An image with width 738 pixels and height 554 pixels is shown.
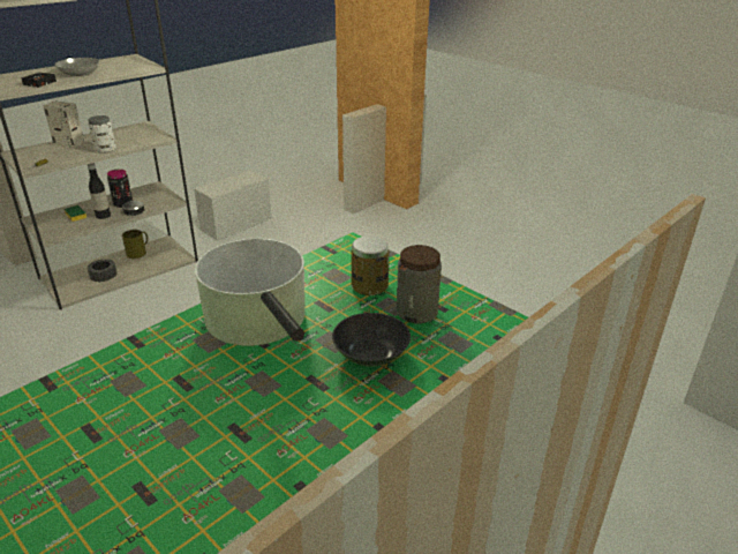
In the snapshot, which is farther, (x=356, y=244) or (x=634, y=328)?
(x=356, y=244)

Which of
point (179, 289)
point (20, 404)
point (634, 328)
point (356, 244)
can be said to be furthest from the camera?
point (179, 289)

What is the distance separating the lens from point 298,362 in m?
1.130

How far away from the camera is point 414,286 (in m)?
1.180

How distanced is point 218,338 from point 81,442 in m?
0.299

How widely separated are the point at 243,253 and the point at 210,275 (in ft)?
0.266

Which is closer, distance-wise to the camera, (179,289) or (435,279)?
(435,279)

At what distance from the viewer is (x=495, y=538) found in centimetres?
83.3

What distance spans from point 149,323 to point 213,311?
1.530 m

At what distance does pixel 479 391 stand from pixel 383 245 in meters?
0.693

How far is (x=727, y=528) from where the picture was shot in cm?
177.5

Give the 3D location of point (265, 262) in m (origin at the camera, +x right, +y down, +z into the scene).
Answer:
(-0.209, -0.029, 1.299)

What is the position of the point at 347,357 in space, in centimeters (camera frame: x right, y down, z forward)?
(-3.6, 13.7, 109.0)

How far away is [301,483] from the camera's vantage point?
0.908 meters

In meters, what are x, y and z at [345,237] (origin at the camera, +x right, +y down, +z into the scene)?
(-0.056, -0.094, 1.520)

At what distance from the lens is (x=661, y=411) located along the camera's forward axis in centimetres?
215.8

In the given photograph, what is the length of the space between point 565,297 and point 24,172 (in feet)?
7.333

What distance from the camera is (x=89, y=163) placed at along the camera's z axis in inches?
96.58

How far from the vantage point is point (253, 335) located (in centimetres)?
115.8

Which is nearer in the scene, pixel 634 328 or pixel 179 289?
pixel 634 328

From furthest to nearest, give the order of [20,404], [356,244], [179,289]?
[179,289], [356,244], [20,404]

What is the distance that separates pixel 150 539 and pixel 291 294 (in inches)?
18.57

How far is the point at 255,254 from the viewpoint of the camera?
1290 millimetres
